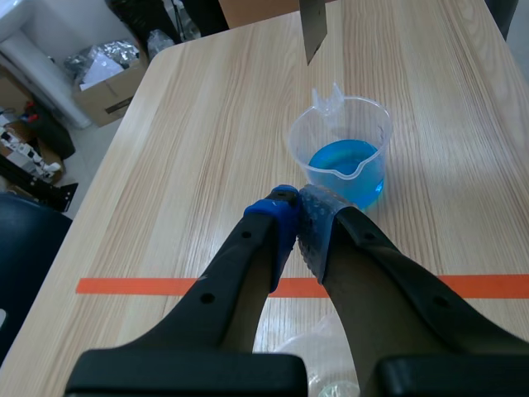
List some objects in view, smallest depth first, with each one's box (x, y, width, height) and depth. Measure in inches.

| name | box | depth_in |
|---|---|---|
| orange tape strip | [76, 275, 453, 24] | 10.4 |
| clear plastic bag | [275, 313, 85, 84] | 10.7 |
| clear plastic cup | [288, 83, 105, 125] | 13.6 |
| dark blue chair | [0, 194, 72, 171] | 21.0 |
| cardboard box | [0, 121, 64, 63] | 75.3 |
| cardboard box | [0, 65, 33, 51] | 76.0 |
| cardboard box | [73, 60, 73, 67] | 79.4 |
| clear plastic bag | [64, 40, 75, 41] | 80.1 |
| clear plastic bag | [147, 29, 28, 31] | 83.8 |

